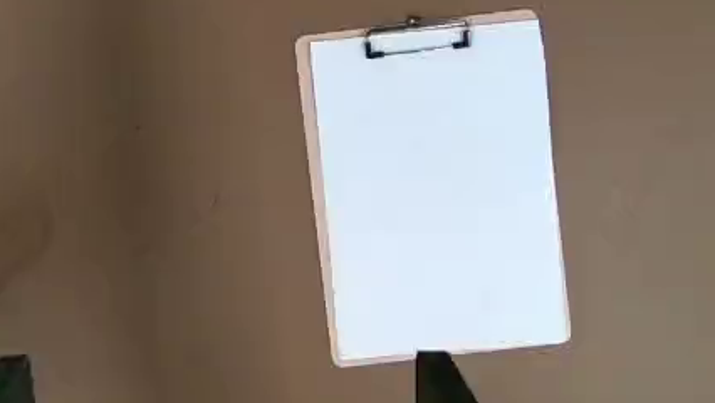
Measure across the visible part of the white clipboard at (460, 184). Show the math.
True size ≈ 22.4 cm
Opposite edges: (312, 200), (554, 175)
Size in pixels = √((554 - 312)² + (200 - 175)²) = 243 px
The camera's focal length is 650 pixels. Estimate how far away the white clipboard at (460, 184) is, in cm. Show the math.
Depth = focal length · true size / size in pixels = 650 · 22.4 / 243 = 59.9 cm
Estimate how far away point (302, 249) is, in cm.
60.6
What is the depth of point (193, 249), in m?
0.61
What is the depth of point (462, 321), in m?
0.60
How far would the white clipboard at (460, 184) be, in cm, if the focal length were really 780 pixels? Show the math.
Depth = focal length · true size / size in pixels = 780 · 22.4 / 243 = 71.9 cm
